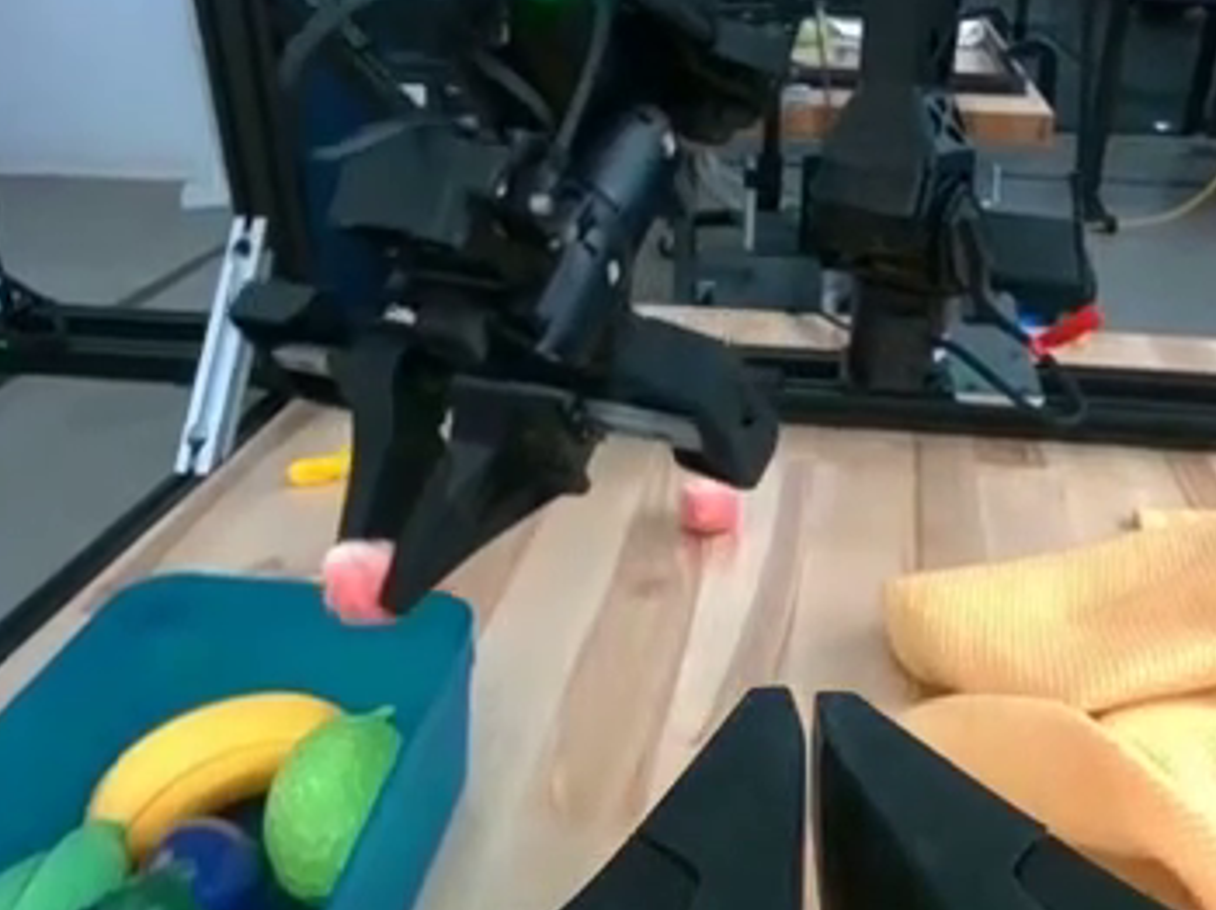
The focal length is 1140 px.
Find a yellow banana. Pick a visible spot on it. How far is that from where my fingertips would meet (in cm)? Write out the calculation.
Where the fingertips would meet: pixel (833, 738), depth ≈ 10.9 cm
Yellow banana: pixel (210, 758), depth ≈ 35.8 cm
Forward = object depth - fingertip depth = 35.8 - 10.9 = 24.9 cm
Right of the fingertips ≈ -17.3 cm
Down from the fingertips ≈ 4.9 cm
Distance = √(forward² + right² + down²) = √(24.9² + (-17.3)² + 4.9²) = 30.7 cm
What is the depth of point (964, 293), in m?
0.616
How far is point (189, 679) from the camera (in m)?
0.402
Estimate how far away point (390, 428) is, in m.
0.337
